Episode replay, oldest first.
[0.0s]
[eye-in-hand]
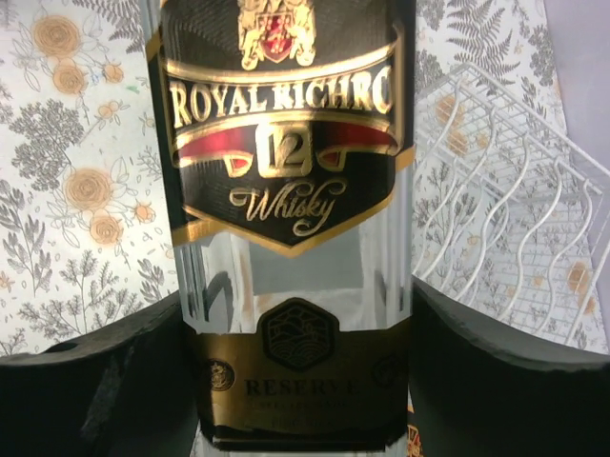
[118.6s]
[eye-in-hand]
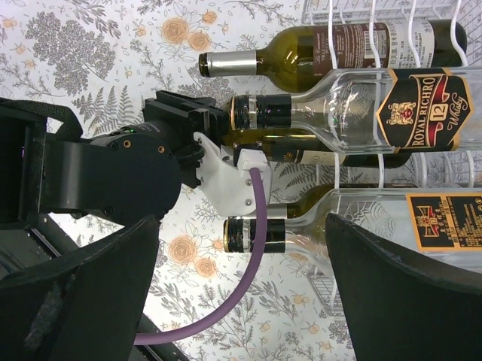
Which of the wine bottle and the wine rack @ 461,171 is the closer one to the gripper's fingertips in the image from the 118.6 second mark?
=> wine bottle
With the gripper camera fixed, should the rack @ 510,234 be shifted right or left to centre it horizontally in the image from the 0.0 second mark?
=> left
